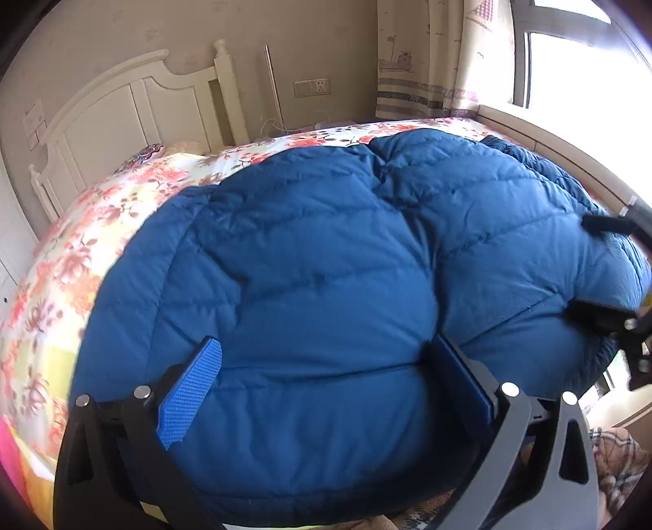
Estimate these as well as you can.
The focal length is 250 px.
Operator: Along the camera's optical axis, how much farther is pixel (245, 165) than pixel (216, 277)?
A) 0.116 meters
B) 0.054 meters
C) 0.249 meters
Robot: C) 0.249 meters
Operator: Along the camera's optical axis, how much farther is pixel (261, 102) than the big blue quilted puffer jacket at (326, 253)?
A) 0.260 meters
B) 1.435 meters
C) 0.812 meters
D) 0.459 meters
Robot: C) 0.812 meters
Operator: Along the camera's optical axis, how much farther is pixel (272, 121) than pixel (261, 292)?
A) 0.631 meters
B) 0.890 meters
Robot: B) 0.890 meters
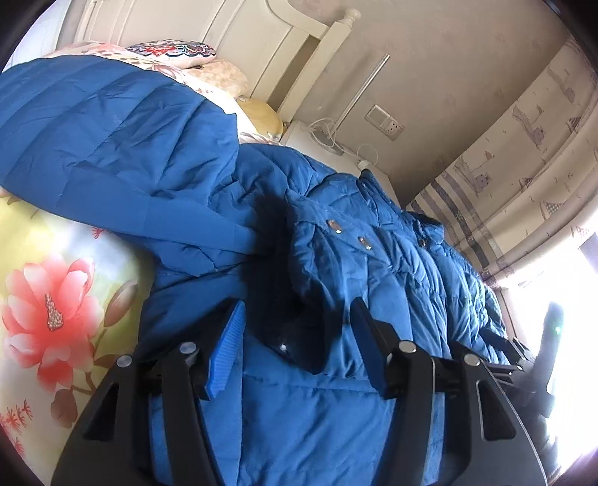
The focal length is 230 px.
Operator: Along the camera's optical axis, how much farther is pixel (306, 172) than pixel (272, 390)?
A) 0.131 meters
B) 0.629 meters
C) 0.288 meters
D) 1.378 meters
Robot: A) 0.131 meters
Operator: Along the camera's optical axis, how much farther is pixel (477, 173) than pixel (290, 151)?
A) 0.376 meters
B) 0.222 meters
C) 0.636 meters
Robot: A) 0.376 meters
